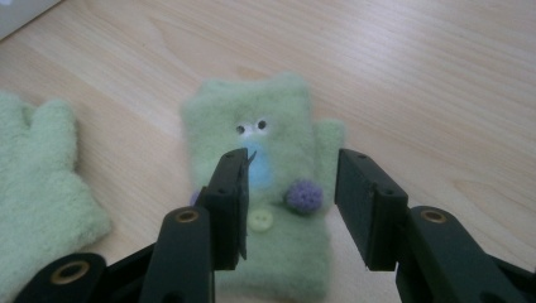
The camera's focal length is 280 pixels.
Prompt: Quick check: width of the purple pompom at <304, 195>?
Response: ~0.6 inches.

